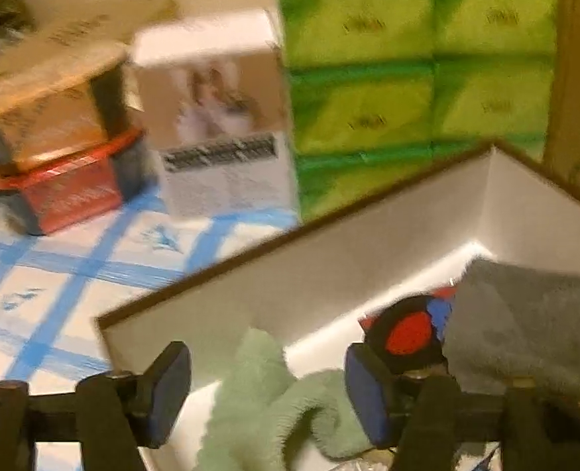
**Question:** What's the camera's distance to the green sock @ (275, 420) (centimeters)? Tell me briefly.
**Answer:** Along the camera's viewing axis, the green sock @ (275, 420) is 25.1 cm out.

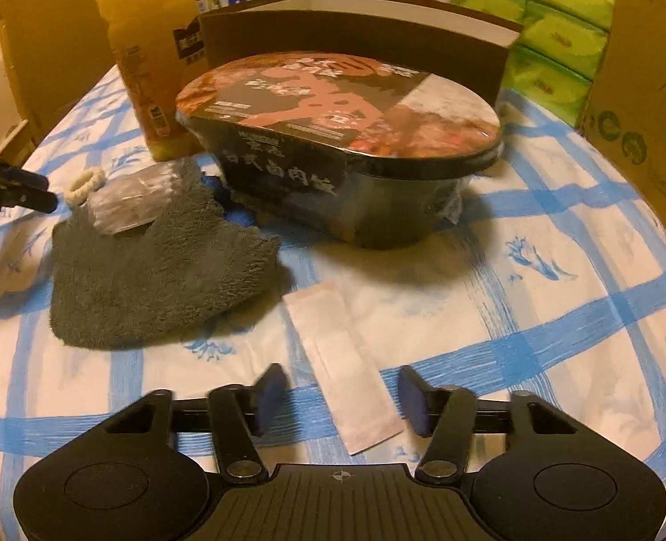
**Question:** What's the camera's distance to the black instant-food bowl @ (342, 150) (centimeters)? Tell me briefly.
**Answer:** Along the camera's viewing axis, the black instant-food bowl @ (342, 150) is 13.3 cm out.

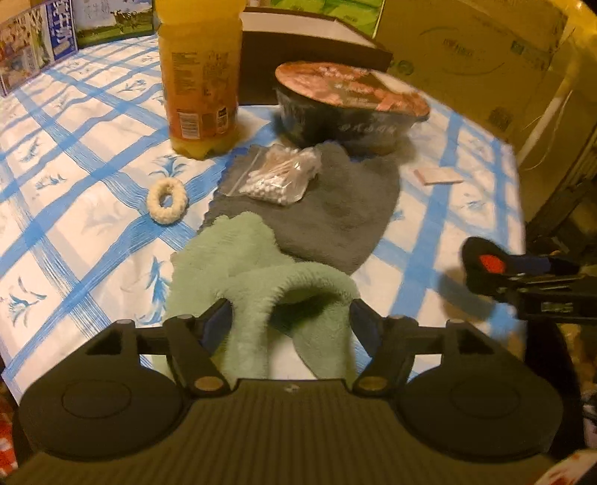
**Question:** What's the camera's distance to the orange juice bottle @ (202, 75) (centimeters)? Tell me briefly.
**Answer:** Along the camera's viewing axis, the orange juice bottle @ (202, 75) is 22.1 cm out.

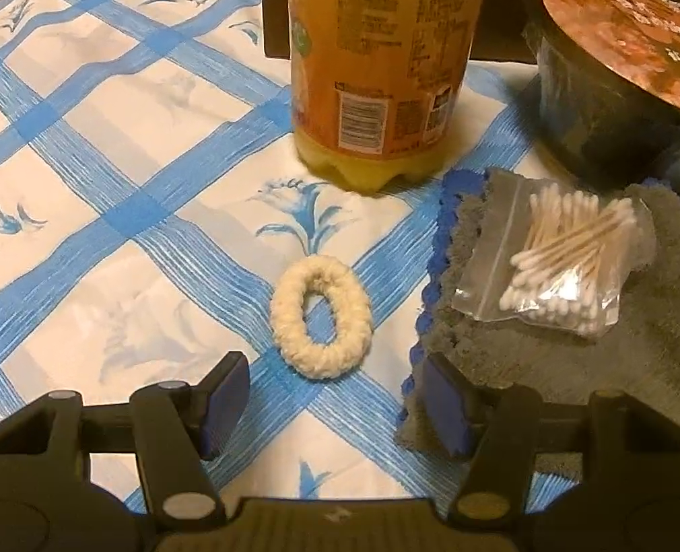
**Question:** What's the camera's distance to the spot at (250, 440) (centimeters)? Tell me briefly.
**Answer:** Along the camera's viewing axis, the spot at (250, 440) is 18.0 cm out.

